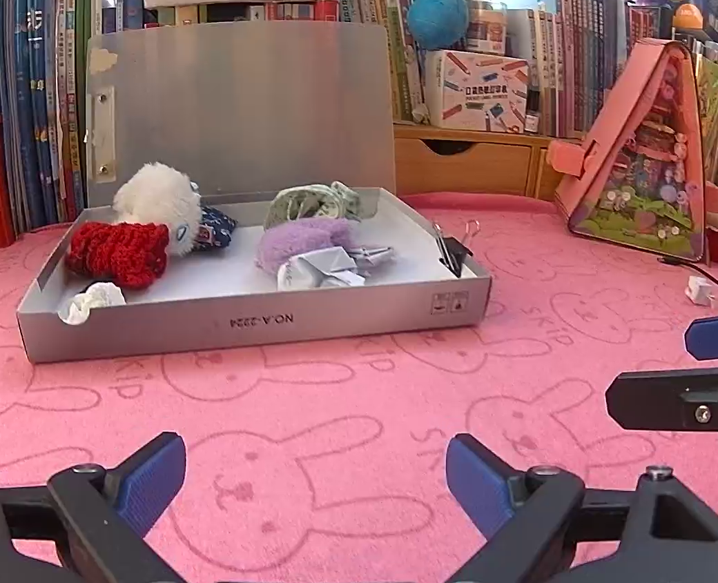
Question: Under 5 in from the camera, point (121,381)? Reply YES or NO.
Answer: NO.

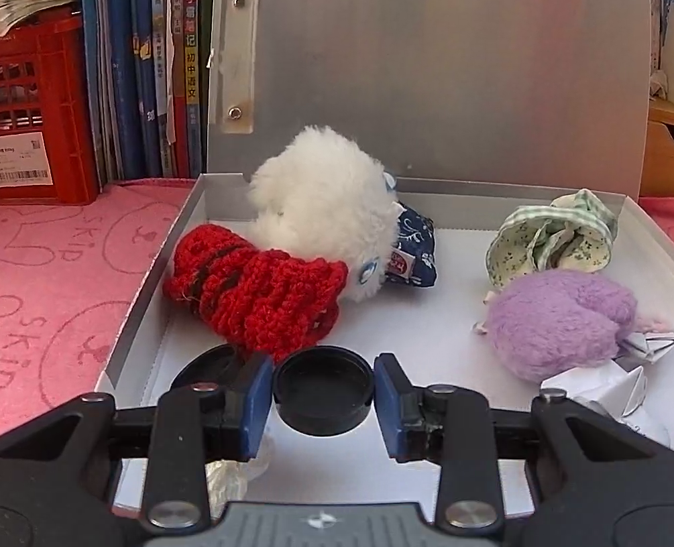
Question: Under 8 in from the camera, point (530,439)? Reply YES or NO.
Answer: YES.

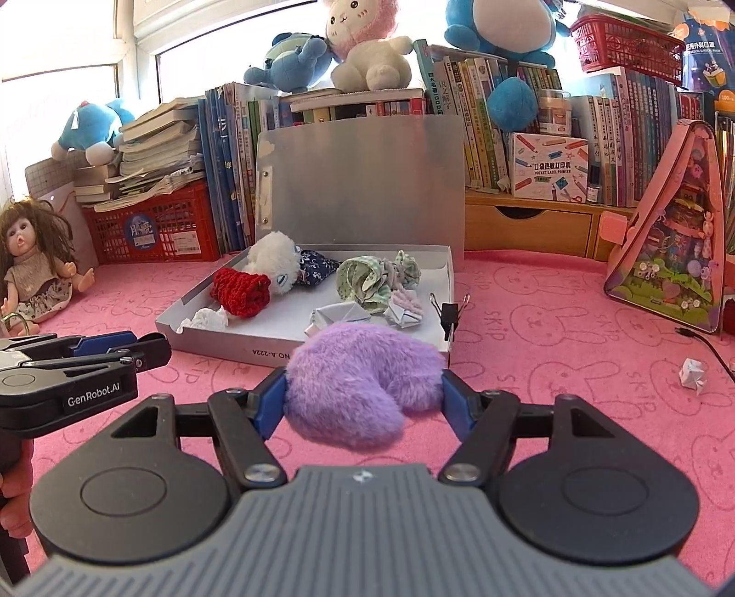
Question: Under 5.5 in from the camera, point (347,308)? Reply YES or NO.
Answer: NO.

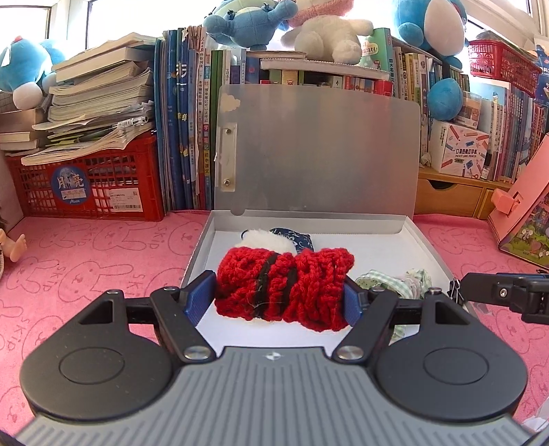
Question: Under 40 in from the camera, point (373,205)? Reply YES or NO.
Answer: YES.

